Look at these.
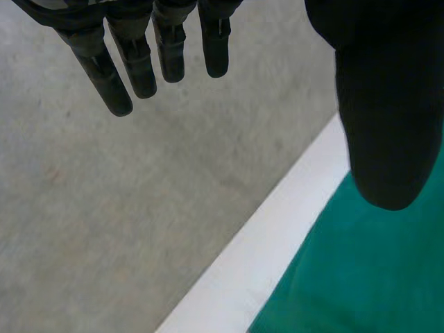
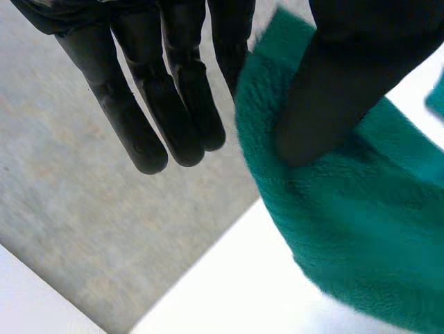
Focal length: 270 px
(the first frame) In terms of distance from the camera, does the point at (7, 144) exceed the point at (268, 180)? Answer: no
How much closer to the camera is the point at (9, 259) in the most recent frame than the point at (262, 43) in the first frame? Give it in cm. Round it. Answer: 21cm
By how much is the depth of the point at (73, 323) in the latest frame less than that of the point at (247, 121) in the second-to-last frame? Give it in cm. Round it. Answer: 17cm
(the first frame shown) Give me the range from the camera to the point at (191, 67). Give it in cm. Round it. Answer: 72cm
